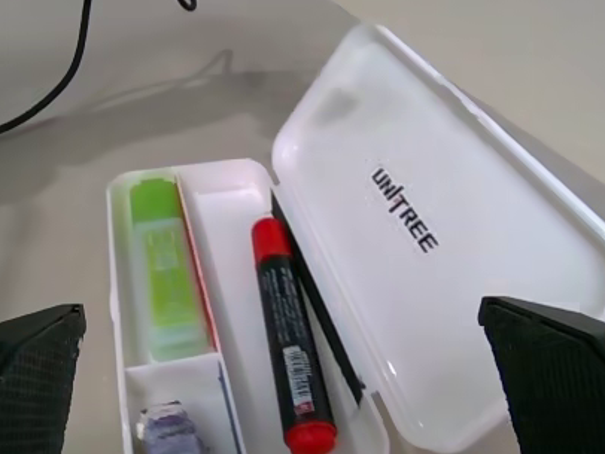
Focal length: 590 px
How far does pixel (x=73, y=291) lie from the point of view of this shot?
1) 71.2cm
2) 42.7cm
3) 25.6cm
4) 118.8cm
3
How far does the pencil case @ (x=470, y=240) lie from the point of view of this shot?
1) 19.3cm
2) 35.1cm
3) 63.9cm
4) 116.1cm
1
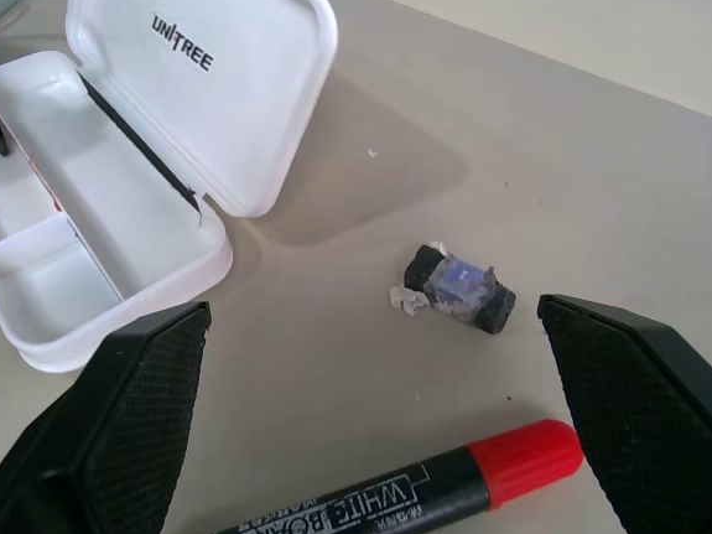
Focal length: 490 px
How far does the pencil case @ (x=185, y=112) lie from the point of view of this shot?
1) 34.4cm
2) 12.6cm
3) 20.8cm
3
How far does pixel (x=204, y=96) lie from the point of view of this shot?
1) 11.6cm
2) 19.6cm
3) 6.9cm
2
